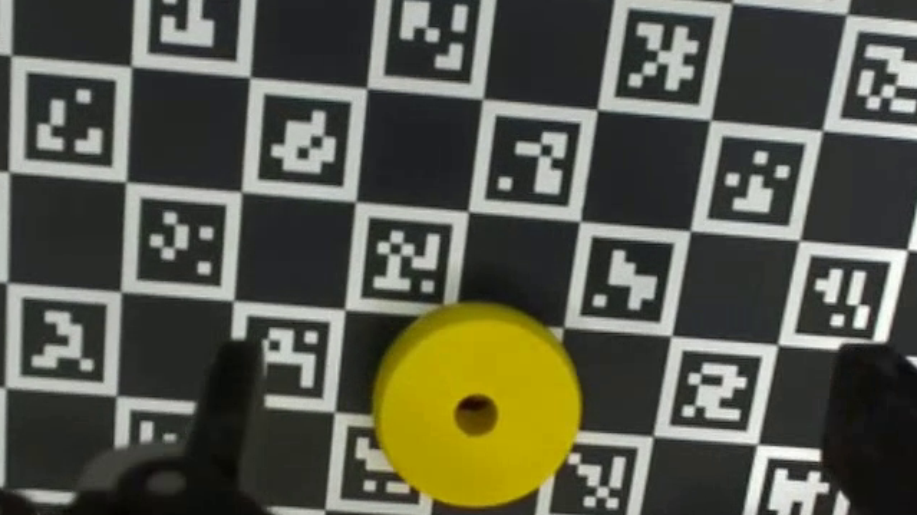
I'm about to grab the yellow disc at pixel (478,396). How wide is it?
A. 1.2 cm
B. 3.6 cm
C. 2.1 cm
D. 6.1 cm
B
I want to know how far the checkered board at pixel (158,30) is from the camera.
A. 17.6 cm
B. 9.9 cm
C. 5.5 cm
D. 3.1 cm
A
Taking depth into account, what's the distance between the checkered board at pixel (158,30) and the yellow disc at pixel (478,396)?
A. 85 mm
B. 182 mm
A
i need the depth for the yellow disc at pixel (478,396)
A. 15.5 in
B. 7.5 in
B
